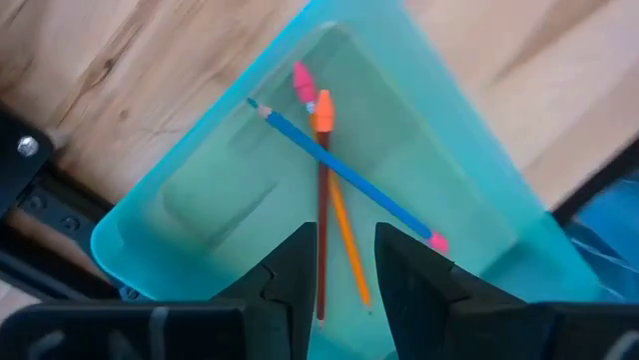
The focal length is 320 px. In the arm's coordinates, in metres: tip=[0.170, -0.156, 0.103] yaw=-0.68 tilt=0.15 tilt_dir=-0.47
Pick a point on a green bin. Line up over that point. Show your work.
Green bin: pixel (200, 200)
Going straight down, the gripper lands at: (312, 158)
Error right in the picture ≈ -0.078 m
Error up in the picture ≈ -0.028 m
Picture right, in the arm's axes = (cos(yaw), sin(yaw)) = (cos(-0.68), sin(-0.68)) = (0.778, -0.629)
Picture up, in the arm's axes = (-sin(yaw), cos(yaw)) = (0.629, 0.778)
Move = error right * picture right + error up * picture up = -0.078 * (0.778, -0.629) + (-0.028) * (0.629, 0.778) = (-0.078, 0.027) m
New position = tip + move = (0.170, -0.156) + (-0.078, 0.027) = (0.092, -0.129) m
Distance to move = sqrt((-0.078)^2 + 0.027^2) = 0.083 m
Already lined up (within 0.02 m)? 0.083 >= 0.02, so no
